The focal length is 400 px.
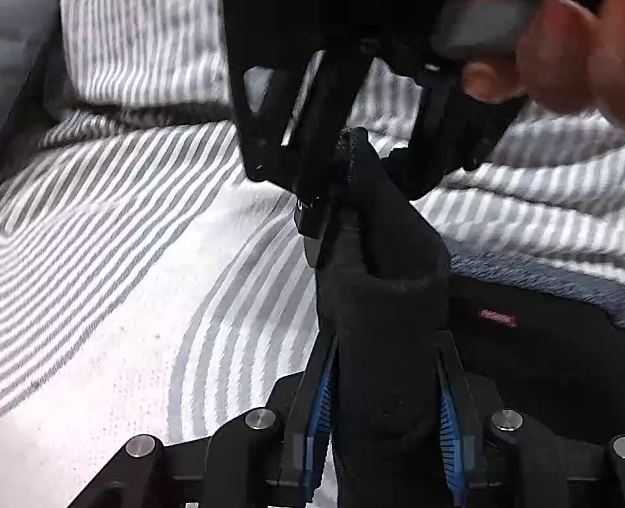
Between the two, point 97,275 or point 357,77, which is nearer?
point 357,77

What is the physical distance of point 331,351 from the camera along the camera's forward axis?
0.11 meters

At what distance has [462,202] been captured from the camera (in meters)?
0.30

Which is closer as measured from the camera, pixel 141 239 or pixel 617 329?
pixel 617 329

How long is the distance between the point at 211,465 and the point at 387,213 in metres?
0.09

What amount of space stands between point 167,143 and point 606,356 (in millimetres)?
390

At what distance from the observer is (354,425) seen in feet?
0.35

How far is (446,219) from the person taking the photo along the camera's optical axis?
0.940 ft

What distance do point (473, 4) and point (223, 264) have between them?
0.781ft

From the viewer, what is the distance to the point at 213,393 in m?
0.21

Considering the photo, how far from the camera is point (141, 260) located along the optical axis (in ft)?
0.93

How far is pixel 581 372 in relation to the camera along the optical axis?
0.18 meters

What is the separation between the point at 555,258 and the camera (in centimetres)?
26.4

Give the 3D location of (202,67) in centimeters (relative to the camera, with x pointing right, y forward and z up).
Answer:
(-10.5, 32.7, 16.4)

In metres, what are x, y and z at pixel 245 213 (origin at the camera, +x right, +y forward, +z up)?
(-0.052, 0.306, 0.031)

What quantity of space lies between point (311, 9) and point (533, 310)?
7.70 inches

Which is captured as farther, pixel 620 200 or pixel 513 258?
pixel 620 200

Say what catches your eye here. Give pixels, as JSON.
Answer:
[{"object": "dark navy fabric pants", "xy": [387, 350]}]
